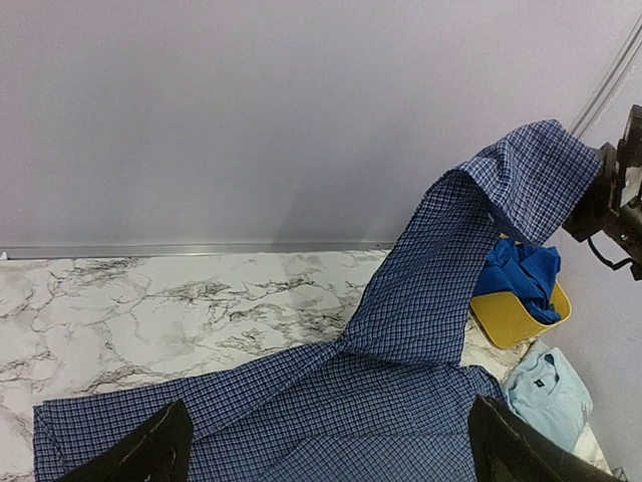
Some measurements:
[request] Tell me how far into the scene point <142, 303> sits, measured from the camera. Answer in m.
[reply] 0.426 meters
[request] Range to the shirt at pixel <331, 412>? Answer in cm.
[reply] 39.0 centimeters
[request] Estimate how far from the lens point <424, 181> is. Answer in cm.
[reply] 62.2 centimeters
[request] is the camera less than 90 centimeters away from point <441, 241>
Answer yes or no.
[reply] yes
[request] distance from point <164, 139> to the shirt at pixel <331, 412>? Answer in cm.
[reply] 40.6 centimeters
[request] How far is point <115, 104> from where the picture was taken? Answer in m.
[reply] 0.325 meters
